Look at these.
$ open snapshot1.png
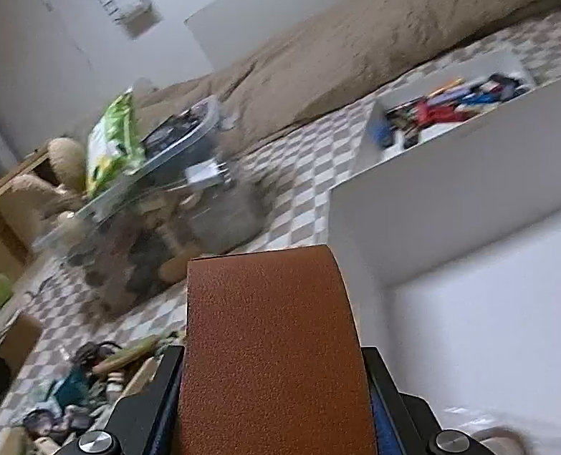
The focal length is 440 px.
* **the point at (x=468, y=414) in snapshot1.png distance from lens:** 9.7 in
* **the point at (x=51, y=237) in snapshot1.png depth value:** 25.5 in
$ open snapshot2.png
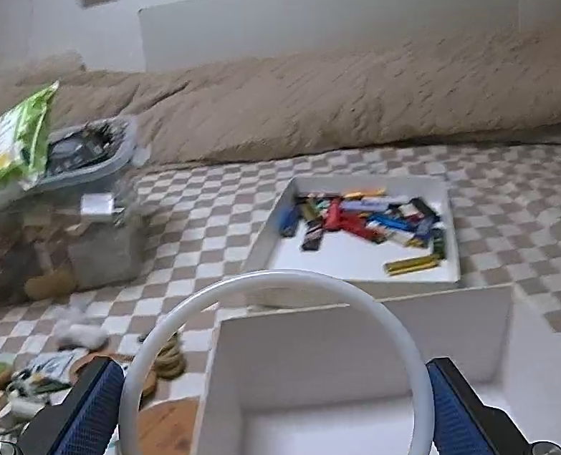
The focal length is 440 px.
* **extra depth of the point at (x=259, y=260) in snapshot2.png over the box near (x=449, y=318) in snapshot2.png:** 10.1 in
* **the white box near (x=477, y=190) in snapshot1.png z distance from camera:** 13.8 in
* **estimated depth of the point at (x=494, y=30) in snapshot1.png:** 33.5 in
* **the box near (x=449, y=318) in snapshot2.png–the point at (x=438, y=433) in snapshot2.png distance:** 11.0 in
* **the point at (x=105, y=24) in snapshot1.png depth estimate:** 50.4 in
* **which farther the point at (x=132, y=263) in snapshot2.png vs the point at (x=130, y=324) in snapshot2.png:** the point at (x=132, y=263) in snapshot2.png
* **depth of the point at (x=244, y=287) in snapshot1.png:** 4.7 in
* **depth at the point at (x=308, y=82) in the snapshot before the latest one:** 40.3 in
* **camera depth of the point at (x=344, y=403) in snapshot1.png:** 3.6 in
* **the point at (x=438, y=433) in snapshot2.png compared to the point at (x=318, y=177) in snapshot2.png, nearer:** the point at (x=438, y=433) in snapshot2.png
